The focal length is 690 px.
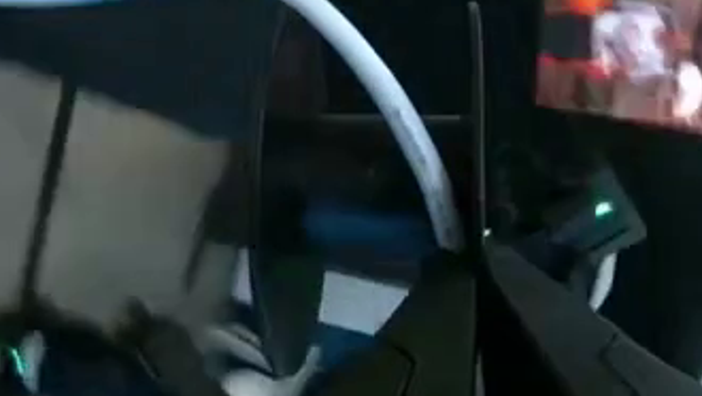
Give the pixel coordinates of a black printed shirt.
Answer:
[643,45]

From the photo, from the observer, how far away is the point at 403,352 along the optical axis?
0.070 m

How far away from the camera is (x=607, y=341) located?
0.070m

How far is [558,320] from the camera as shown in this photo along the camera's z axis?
0.249 feet

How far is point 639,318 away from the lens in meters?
0.594

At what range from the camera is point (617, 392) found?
0.060 meters

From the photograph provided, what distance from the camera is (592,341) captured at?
0.070m
